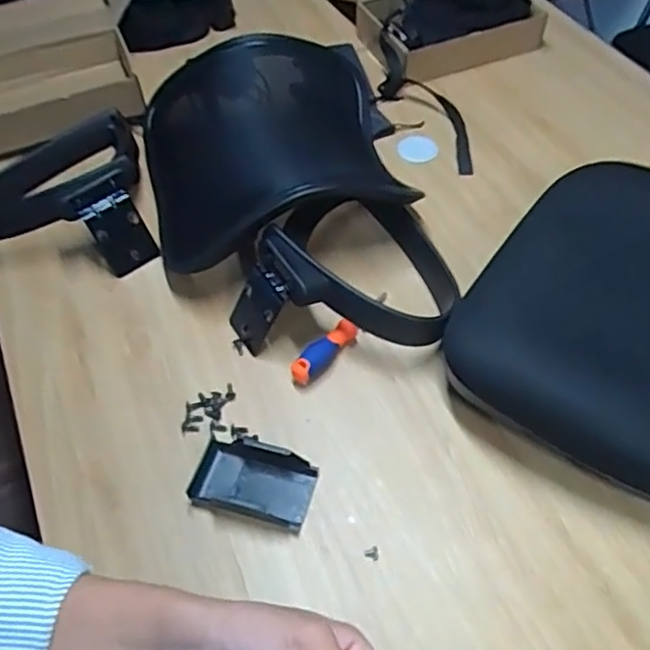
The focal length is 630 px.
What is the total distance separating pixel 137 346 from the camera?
0.881m

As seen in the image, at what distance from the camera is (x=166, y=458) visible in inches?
29.44

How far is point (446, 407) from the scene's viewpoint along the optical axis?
0.779m

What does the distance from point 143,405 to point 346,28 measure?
1054mm

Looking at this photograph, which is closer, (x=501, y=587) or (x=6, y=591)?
(x=6, y=591)

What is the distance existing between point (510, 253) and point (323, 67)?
0.538 m

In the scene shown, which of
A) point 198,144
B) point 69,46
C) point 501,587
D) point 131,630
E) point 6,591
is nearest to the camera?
point 131,630

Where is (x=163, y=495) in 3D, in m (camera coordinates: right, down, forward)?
(-0.185, 0.195, 0.723)

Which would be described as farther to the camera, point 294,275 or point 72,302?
point 72,302

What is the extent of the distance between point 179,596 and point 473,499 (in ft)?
1.436

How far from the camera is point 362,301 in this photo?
0.789m

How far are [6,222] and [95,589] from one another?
2.352 feet

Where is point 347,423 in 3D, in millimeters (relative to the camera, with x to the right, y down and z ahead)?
(27, 121, 771)

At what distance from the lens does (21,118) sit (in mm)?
1103

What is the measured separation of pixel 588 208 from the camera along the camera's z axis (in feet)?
2.874

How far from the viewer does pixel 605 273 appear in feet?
2.676

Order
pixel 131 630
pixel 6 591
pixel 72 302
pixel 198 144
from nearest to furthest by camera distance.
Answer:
1. pixel 131 630
2. pixel 6 591
3. pixel 72 302
4. pixel 198 144

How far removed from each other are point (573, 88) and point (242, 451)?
40.96 inches

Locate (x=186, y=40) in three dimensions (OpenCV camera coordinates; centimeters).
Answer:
(-29.6, -60.8, 138.2)

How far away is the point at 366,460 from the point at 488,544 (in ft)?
0.535

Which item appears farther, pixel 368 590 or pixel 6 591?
pixel 368 590

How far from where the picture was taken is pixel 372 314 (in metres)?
0.795

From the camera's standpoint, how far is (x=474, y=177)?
3.476ft
